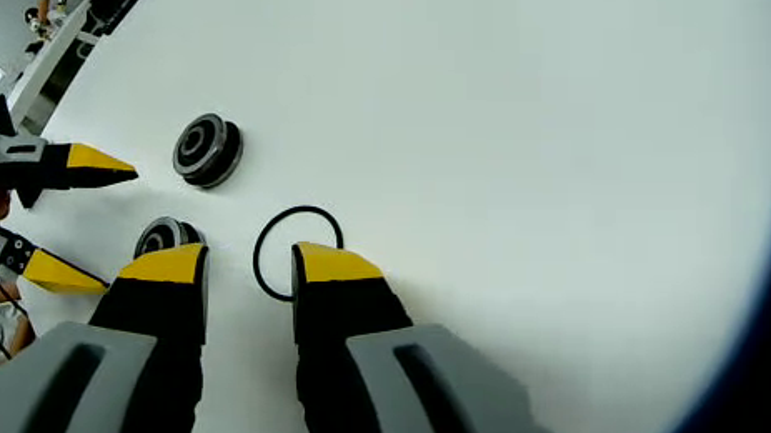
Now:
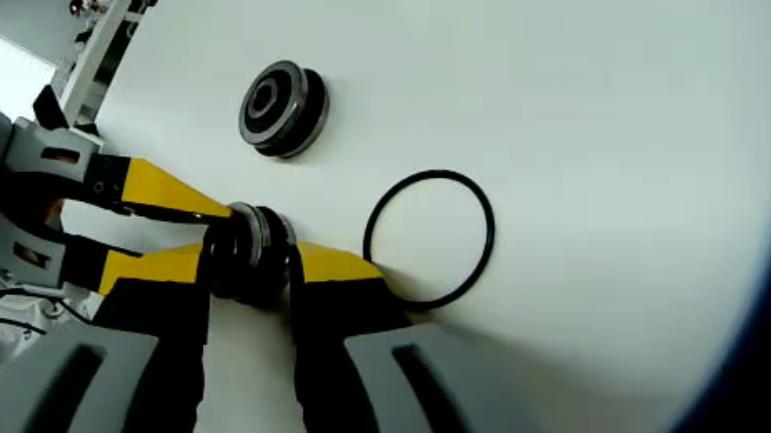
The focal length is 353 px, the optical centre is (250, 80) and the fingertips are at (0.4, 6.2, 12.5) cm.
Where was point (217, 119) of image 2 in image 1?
[154, 148]
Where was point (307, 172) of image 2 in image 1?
[220, 200]
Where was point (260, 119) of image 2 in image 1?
[189, 156]
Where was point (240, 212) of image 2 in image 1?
[167, 225]
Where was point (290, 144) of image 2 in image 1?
[209, 177]
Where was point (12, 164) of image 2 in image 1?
out of view
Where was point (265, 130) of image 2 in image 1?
[191, 165]
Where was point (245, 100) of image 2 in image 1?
[179, 140]
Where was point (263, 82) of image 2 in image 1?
[194, 128]
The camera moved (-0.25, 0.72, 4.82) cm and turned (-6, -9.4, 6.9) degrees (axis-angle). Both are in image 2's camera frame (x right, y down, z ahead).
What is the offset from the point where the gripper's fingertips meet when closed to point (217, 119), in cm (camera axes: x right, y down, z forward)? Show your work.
In image 1: (154, 148)
Lens distortion: small
Without the rotation = (154, 148) rotated by (6, 9.4, -6.9) degrees = (221, 116)
Disparity in x = 221 - 217 = 4 px, too small to triangulate
Depth by eye ≈ 22.6 cm
Right of the camera = (x - centre x) × depth / focal length = (217 - 250) × 22.6 / 353 = -2.1 cm
Down from the camera = (y - centre y) × depth / focal length = (119 - 80) × 22.6 / 353 = 2.5 cm
From the fingertips = (right, down, depth) - fingertips = (-2.1, 2.5, 22.6) - (0.4, 6.2, 12.5) = (-2.5, -3.7, 10.1) cm
Between the fingers? no
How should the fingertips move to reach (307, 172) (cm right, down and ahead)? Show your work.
In image 1: (220, 200)
Lens distortion: too large to triangulate
Depth by eye ≈ 14.1 cm
Right of the camera ≈ 2.4 cm
Down from the camera ≈ 3.8 cm
From the fingertips = (right, down, depth) - fingertips = (2.4, 3.8, 14.1) - (0.4, 6.2, 12.5) = (2.0, -2.4, 1.6) cm
Between the fingers? no
